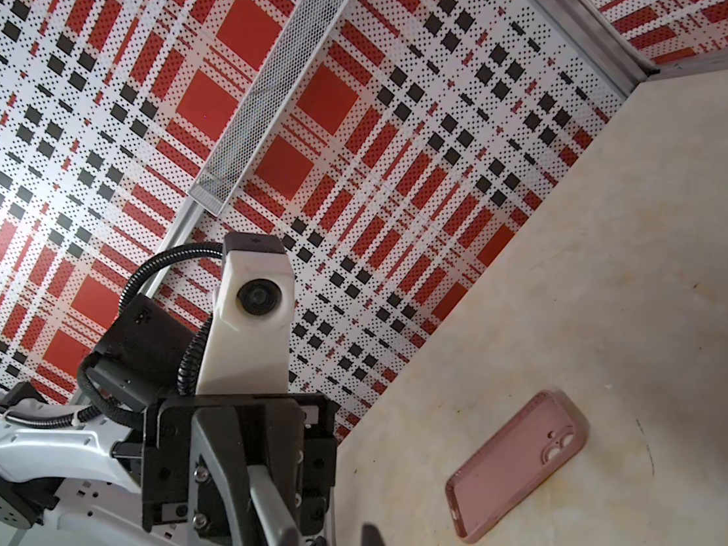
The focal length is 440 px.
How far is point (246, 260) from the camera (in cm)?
20.4
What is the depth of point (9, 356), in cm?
79.0
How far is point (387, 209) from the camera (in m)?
0.718
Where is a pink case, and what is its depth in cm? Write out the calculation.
Position in the image: (541, 436)
Opposite edges: (451, 516), (571, 410)
Size in pixels = √((571 - 451)² + (516 - 410)²) = 160 px
True size ≈ 15.5 cm
Depth = focal length × true size / size in pixels = 440 × 15.5 / 160 = 42.6 cm
